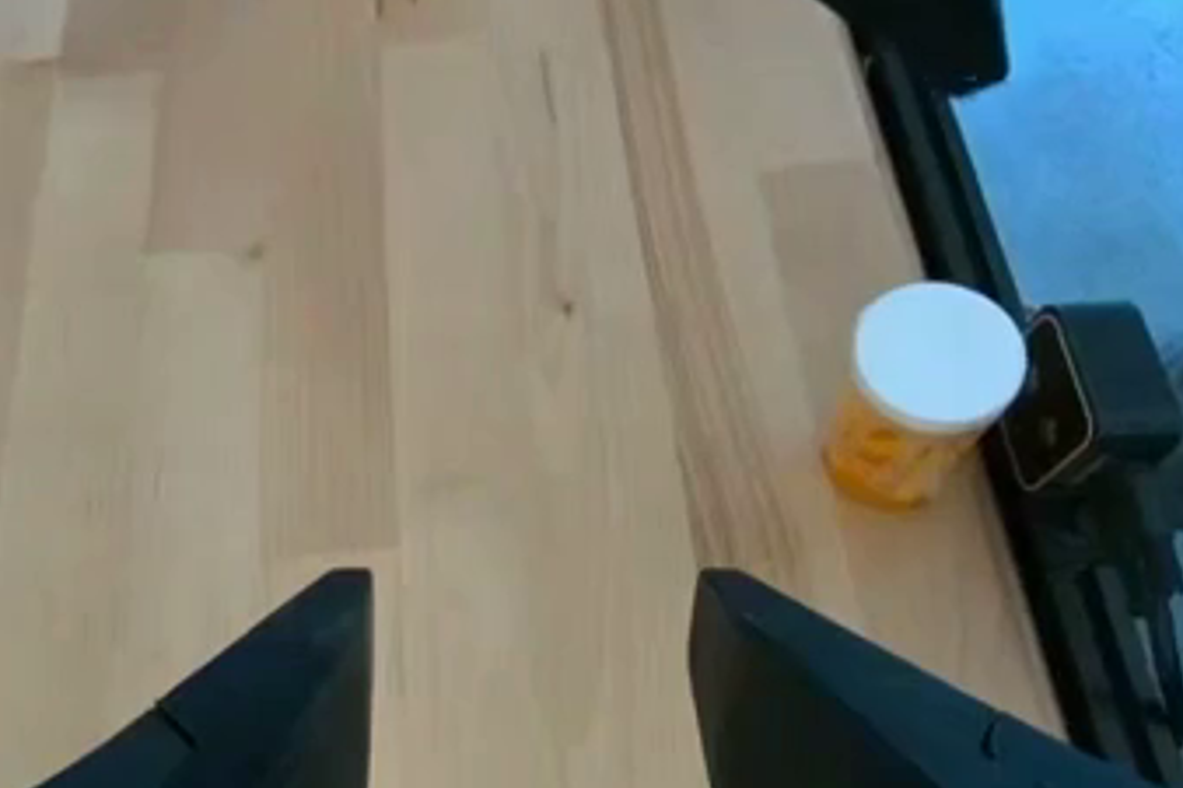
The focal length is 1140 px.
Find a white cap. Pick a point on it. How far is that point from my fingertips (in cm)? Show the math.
Where the fingertips would meet: pixel (532, 639), depth ~ 11.0 cm
White cap: pixel (943, 358), depth ~ 31.1 cm
Ahead = object depth - fingertip depth = 31.1 - 11.0 = 20.1 cm
Right of the fingertips ~ 13.2 cm
Down from the fingertips ~ -4.2 cm
Total distance = sqrt(ahead**2 + right**2 + down**2) = sqrt(20.1**2 + 13.2**2 + (-4.2)**2) = 24.4 cm
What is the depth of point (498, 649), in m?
0.354
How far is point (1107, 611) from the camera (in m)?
0.338
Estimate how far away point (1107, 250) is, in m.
1.296
